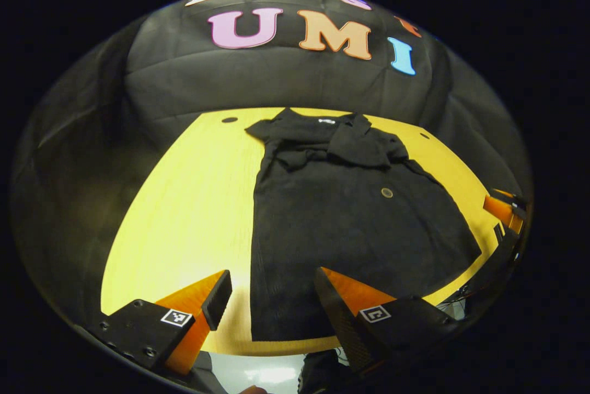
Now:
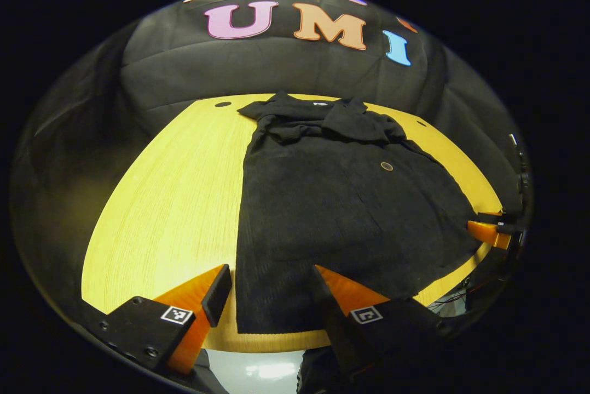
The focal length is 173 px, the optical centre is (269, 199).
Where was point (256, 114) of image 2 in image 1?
[264, 136]
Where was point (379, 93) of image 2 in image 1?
[383, 105]
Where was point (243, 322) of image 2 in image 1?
[256, 333]
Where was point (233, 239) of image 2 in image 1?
[247, 265]
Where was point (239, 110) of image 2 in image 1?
[246, 130]
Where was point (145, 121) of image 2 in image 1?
[152, 133]
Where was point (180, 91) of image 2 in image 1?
[186, 103]
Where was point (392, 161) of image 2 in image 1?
[393, 186]
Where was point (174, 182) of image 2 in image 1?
[188, 207]
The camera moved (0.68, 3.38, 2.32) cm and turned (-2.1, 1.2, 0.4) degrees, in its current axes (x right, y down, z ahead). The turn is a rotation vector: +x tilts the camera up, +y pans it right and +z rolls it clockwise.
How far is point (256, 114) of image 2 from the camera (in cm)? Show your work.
In image 1: (264, 136)
Lens distortion: too large to triangulate
Depth ≈ 32.9 cm
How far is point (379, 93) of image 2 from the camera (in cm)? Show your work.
In image 1: (383, 105)
Lens distortion: too large to triangulate
Depth ≈ 54.0 cm
